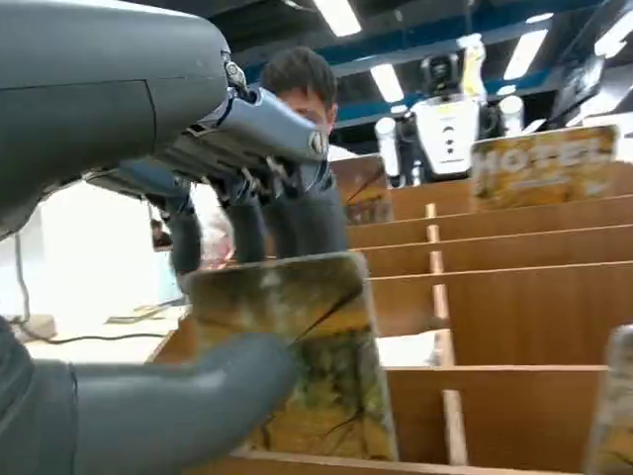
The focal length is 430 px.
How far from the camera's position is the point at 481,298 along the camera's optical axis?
16.3cm

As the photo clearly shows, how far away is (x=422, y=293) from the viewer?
0.165 metres

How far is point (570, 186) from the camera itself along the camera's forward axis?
194 mm

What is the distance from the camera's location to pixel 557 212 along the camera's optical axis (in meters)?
0.193

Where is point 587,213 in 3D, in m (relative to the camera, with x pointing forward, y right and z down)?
(0.192, 0.115, -0.010)

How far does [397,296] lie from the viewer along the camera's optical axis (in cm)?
16.7

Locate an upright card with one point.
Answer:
(301, 346)

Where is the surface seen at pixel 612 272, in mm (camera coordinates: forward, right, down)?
(153, 100, 12)

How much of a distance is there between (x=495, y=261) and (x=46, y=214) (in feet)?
1.996

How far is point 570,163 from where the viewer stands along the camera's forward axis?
190mm

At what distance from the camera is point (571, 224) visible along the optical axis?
19.3 centimetres

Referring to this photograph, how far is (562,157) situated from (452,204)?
0.183 ft

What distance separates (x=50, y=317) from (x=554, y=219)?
648mm

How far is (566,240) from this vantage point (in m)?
0.174
